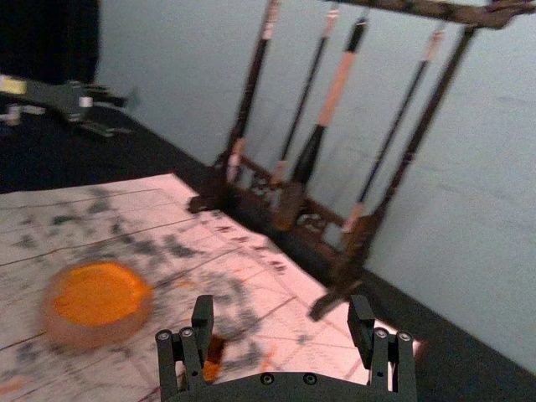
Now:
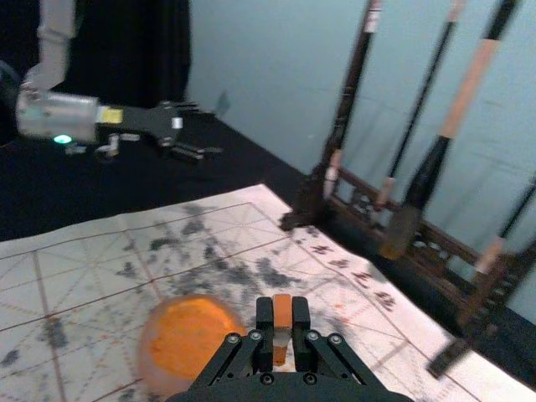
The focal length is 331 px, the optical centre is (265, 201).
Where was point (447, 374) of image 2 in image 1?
[323, 318]
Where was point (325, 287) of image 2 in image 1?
[226, 257]
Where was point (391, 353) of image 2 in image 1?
[280, 305]
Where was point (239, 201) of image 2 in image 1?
[148, 187]
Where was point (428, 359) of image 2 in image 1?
[309, 307]
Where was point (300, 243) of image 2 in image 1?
[205, 223]
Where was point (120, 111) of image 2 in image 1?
[22, 83]
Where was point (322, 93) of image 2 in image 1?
[229, 94]
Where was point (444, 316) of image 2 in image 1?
[324, 278]
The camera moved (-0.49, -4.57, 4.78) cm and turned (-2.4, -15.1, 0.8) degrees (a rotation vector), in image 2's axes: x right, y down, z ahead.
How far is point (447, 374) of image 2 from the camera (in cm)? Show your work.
Match in image 1: (323, 318)
Lens distortion: small
Without the rotation = (323, 318) rotated by (2.4, 15.1, -0.8) degrees = (420, 310)
Shift in y = 310 − 374 = -64 px
Pixels from centre = 310 − 201 = 109 px
Depth = (focal length × move down − pixels from centre × move ahead) / shift = (331 × (-4.57) − 109 × 4.78) / (-64) = (-1512.67 − 521.02) / (-64) = -2033.69 / (-64) = 31.8 cm
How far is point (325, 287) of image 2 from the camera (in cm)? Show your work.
Match in image 1: (226, 257)
Lens distortion: small
Without the rotation = (226, 257) rotated by (2.4, 15.1, -0.8) degrees = (314, 243)
Shift in y = 243 − 287 = -44 px
Pixels from centre = 243 − 201 = 42 px
Depth = (focal length × move down − pixels from centre × move ahead) / shift = (331 × (-4.57) − 42 × 4.78) / (-44) = (-1512.67 − 200.76) / (-44) = -1713.43 / (-44) = 38.9 cm
